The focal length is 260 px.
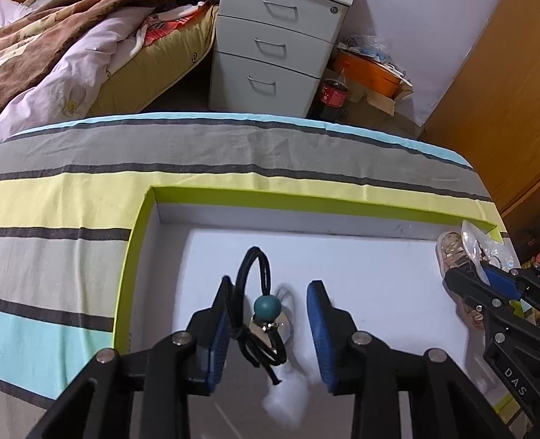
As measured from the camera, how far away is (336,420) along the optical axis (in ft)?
0.34

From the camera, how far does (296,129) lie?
21.3 centimetres

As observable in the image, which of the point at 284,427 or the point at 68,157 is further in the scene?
the point at 68,157

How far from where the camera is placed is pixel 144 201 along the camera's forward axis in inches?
4.41

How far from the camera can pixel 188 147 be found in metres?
0.18

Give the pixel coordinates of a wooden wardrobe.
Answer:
(527, 79)

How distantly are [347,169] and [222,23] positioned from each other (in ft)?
2.55

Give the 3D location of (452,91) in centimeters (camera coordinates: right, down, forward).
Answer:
(87.1, -61.3, 89.7)

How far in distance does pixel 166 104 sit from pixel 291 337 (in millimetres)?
1025

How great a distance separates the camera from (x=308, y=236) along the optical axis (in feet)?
0.52

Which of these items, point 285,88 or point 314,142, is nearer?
point 314,142

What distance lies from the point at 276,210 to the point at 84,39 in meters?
0.57

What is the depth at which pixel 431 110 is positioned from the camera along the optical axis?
3.623 feet

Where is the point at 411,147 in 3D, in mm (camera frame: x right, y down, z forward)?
(156, -79, 249)

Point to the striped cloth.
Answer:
[42,227]

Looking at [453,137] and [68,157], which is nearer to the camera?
[68,157]

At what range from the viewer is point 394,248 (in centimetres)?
16.9

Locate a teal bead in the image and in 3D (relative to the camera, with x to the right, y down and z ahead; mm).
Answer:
(268, 307), at (-1, 41, 115)

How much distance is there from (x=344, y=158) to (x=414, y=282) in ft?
0.38

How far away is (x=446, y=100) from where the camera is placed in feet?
3.14
